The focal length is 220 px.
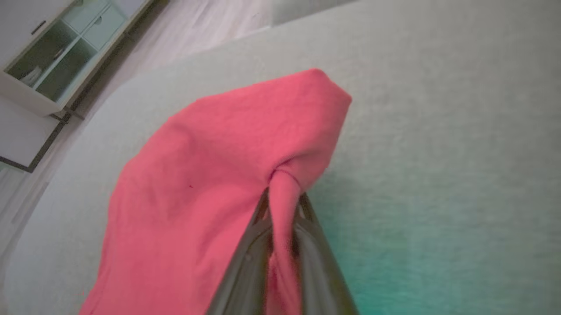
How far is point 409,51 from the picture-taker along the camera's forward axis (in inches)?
6.58

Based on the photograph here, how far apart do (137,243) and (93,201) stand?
15.5 centimetres

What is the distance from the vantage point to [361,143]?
0.482 ft

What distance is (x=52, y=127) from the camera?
64.05 inches

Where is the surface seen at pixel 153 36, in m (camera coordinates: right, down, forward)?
(-1.102, -1.197, 1.825)

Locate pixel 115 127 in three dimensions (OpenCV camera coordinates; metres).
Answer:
(-0.269, -0.078, 0.347)

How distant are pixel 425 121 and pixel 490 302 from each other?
102 millimetres

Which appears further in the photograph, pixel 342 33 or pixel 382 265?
pixel 342 33

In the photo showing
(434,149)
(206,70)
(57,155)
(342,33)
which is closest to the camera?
(434,149)

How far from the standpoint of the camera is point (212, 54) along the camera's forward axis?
0.327 meters

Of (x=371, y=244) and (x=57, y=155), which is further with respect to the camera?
(x=57, y=155)

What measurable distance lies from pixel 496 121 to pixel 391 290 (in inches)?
4.45

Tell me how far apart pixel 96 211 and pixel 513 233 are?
0.369m

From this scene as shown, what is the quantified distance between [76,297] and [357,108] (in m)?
0.330

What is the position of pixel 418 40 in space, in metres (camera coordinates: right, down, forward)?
(0.111, -0.109, 0.169)

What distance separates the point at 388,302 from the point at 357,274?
19 millimetres

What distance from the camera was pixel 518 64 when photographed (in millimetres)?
128

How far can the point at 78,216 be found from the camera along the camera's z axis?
272mm

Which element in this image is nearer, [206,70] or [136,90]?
[206,70]

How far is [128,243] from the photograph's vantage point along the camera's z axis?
7.15 inches

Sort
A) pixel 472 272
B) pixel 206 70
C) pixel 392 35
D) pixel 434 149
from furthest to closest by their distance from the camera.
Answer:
pixel 206 70 > pixel 392 35 > pixel 434 149 > pixel 472 272

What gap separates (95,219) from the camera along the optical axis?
0.249m

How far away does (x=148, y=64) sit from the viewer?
5.088ft
